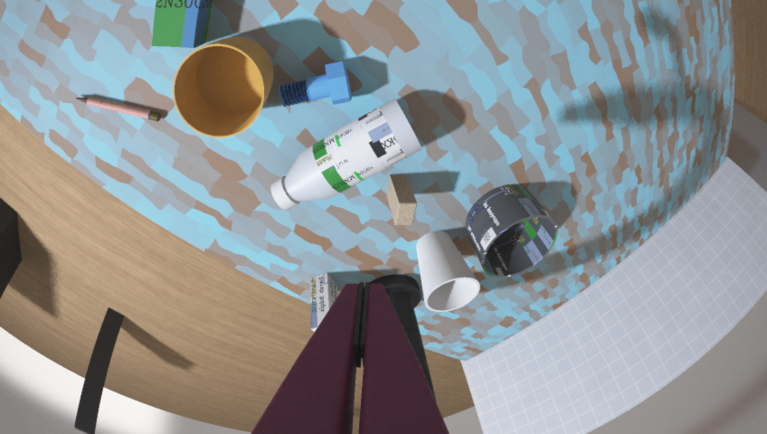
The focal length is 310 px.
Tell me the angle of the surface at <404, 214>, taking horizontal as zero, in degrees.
0
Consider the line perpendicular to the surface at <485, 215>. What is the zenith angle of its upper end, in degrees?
88
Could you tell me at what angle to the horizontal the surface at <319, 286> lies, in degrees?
90
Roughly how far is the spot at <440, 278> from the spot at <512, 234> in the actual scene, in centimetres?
15.5
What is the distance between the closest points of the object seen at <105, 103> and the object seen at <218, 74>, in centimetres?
5.0
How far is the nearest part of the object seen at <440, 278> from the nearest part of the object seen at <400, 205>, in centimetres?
6.7
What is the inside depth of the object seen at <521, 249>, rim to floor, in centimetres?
5.7
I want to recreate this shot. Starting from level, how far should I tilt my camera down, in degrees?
49
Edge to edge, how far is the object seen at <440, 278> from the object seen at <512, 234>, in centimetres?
1.4
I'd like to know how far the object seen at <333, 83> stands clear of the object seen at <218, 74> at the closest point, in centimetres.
0.7
